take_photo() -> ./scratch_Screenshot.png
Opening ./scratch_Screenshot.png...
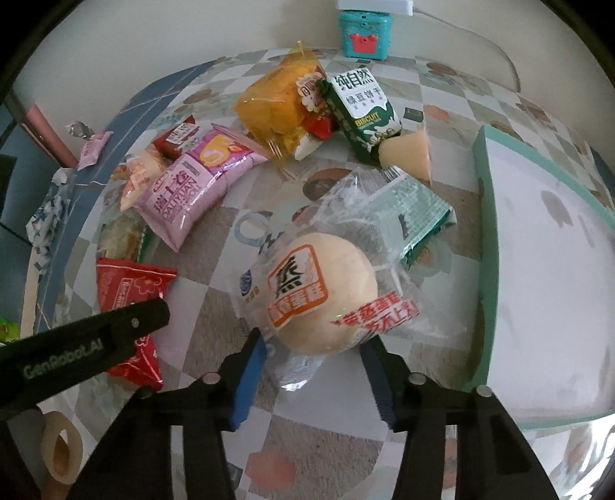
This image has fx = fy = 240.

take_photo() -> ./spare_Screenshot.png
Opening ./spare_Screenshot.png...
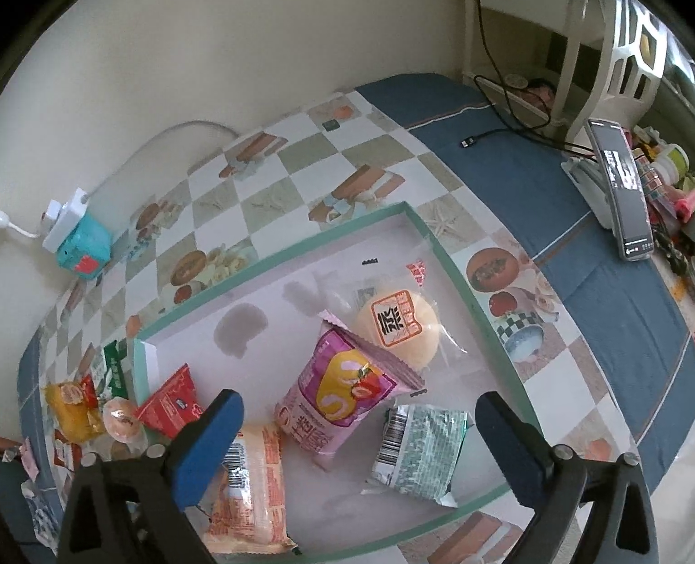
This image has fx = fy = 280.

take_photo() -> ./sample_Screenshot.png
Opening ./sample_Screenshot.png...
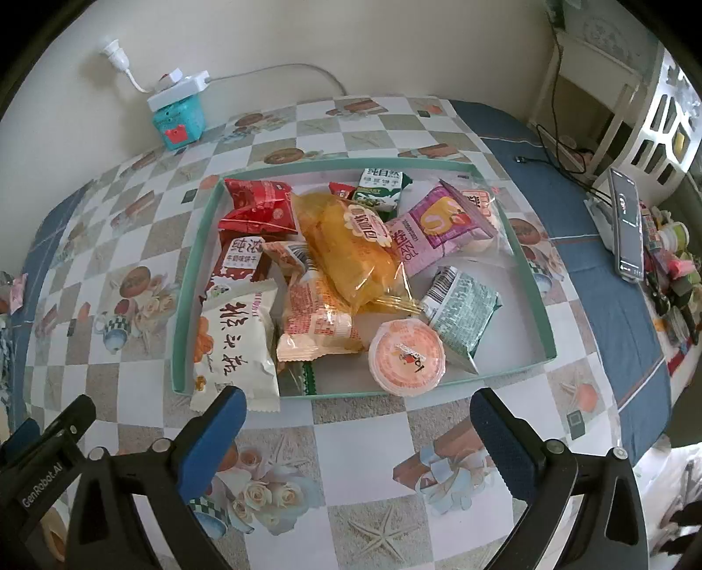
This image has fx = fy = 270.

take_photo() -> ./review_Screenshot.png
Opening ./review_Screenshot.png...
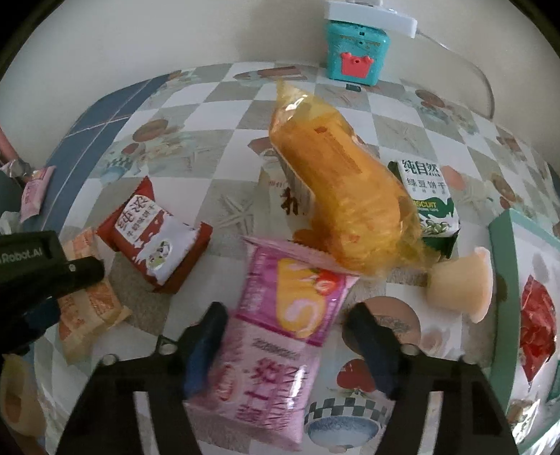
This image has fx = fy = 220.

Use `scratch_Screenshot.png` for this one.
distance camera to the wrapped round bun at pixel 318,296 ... 8.8 cm.
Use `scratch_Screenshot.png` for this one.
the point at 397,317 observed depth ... 9.0 cm.
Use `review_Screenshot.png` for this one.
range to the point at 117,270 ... 13.4 cm.
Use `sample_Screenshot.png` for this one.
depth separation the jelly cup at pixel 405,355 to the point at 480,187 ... 4.9 cm.
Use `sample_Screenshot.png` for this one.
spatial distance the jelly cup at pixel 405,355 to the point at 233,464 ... 14.8 cm.
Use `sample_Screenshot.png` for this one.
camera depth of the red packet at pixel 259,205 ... 21.3 cm.
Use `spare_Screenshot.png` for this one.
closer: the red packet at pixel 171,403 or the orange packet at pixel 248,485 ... The orange packet.
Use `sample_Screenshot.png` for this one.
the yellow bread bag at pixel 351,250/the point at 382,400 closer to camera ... The yellow bread bag at pixel 351,250.
